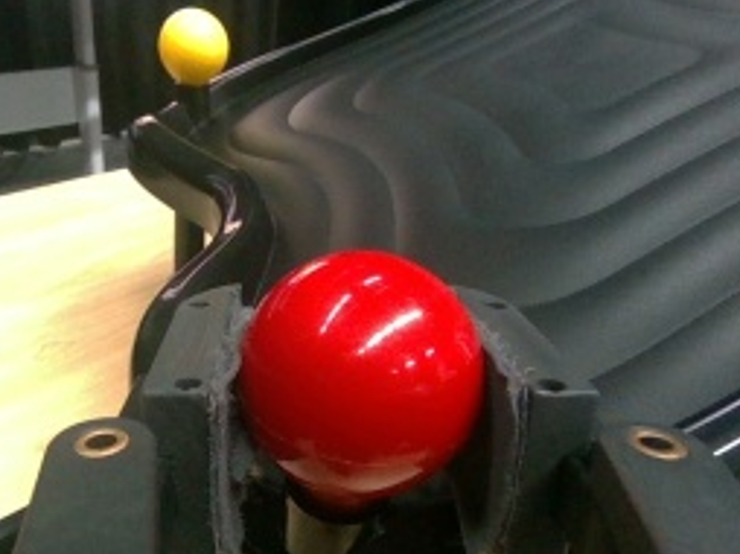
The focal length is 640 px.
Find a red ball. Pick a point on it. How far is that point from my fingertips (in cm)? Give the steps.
Where the fingertips would meet: pixel (336, 363), depth ≈ 11.4 cm
Red ball: pixel (362, 371), depth ≈ 7.8 cm
Ahead = object depth - fingertip depth = 7.8 - 11.4 = -3.6 cm
Right of the fingertips ≈ 0.0 cm
Down from the fingertips ≈ -0.1 cm
Straight-line distance = √(ahead² + right² + down²) = √((-3.6)² + 0.0² + (-0.1)²) = 3.6 cm
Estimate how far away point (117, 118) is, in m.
2.285
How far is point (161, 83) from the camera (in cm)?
233.5
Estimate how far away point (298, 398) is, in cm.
7.9
